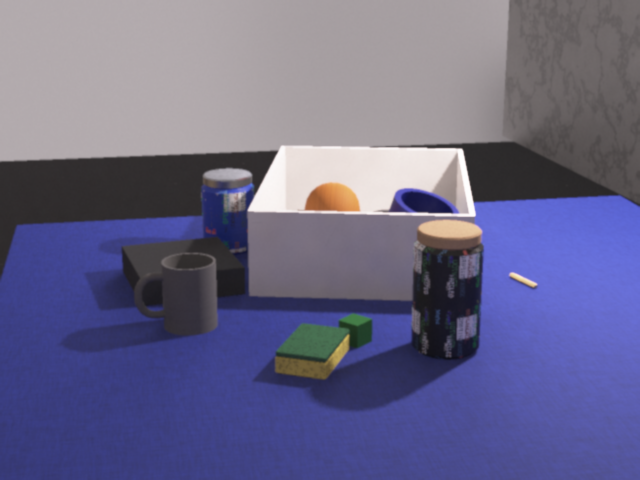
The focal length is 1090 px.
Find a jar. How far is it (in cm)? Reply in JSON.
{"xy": [447, 289], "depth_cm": 124.8}
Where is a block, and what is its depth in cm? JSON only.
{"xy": [357, 329], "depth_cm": 130.5}
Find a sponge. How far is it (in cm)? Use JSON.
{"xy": [312, 351], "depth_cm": 123.6}
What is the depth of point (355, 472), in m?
1.029
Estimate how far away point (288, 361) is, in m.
1.233
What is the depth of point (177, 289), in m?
1.335
